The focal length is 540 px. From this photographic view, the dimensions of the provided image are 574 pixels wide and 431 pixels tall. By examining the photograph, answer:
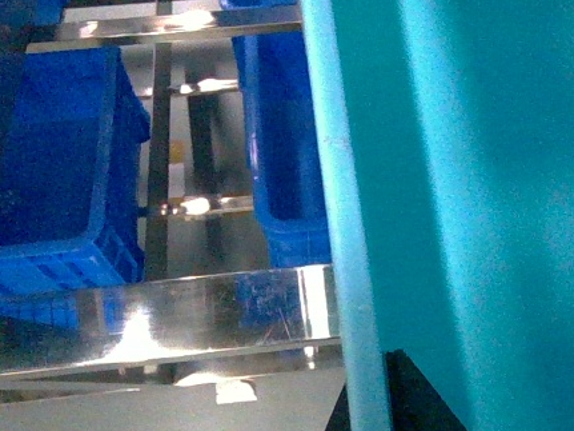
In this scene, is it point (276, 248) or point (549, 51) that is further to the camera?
point (276, 248)

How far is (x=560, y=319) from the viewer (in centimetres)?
14.6

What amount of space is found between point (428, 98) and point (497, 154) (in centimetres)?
2.7

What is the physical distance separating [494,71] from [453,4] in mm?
26

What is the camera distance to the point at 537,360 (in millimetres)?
144

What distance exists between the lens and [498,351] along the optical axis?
145 millimetres

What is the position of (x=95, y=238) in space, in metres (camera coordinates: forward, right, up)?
(0.536, -0.185, -0.023)

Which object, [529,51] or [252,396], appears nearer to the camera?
[529,51]

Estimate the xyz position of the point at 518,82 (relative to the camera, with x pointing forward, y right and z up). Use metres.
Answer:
(0.165, 0.071, 0.041)

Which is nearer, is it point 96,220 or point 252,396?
point 96,220

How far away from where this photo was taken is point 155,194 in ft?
2.427

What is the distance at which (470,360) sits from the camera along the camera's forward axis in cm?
14.4

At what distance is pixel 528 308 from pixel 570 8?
9.7cm

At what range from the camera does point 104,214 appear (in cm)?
55.7

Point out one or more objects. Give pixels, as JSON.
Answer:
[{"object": "rack", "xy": [64, 175]}]

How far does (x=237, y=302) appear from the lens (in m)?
0.252

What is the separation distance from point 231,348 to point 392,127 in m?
0.134

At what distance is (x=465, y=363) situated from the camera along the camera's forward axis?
5.67 inches
